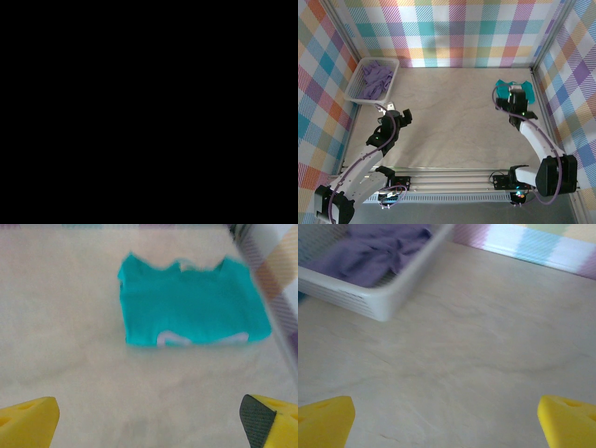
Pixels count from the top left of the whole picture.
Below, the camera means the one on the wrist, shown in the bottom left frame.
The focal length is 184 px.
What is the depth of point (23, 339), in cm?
27.7
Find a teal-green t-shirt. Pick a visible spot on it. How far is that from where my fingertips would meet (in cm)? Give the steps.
Where the fingertips would meet: at (149, 405), depth ≈ 9.3 cm
Teal-green t-shirt: at (191, 312), depth ≈ 25.9 cm
Forward = object depth - fingertip depth = 25.9 - 9.3 = 16.6 cm
Right of the fingertips ≈ 6.1 cm
Down from the fingertips ≈ -6.9 cm
Straight-line distance = sqrt(forward^2 + right^2 + down^2) = sqrt(16.6^2 + 6.1^2 + (-6.9)^2) = 19.0 cm
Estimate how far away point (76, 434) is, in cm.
22.6
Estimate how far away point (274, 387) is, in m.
0.27
